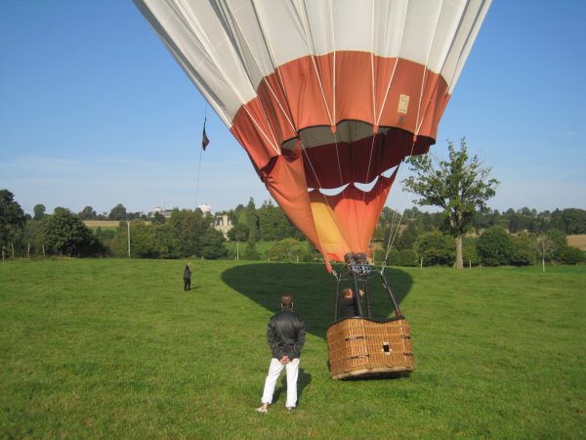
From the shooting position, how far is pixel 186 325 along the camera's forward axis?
14.4 metres

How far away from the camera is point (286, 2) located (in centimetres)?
910

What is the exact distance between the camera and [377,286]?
864 inches

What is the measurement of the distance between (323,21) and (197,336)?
7.69 metres

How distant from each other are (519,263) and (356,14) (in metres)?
66.7

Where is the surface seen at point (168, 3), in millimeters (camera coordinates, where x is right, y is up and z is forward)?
(-2354, 4090, 10336)

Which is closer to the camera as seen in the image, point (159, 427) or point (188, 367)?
point (159, 427)

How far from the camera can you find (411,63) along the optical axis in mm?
9406

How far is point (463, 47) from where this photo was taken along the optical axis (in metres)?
10.4

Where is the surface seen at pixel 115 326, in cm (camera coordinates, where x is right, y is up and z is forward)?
(-448, -268, 1380)

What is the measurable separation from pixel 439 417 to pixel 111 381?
504cm

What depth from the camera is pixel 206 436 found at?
6.42 meters

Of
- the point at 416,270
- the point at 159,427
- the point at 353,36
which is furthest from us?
the point at 416,270

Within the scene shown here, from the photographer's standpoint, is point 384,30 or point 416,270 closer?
point 384,30

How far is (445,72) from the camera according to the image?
10094 mm

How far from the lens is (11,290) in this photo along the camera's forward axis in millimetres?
18875

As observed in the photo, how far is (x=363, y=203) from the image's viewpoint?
11.0m

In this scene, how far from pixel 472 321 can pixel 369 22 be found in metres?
10.3

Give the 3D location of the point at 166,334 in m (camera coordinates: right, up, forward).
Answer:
(-3.00, -2.72, 12.97)

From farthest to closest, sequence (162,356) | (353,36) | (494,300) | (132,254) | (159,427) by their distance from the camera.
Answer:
(132,254)
(494,300)
(162,356)
(353,36)
(159,427)

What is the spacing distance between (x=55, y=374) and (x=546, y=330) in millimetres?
12664

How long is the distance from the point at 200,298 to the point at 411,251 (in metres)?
55.3

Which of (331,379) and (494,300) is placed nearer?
(331,379)
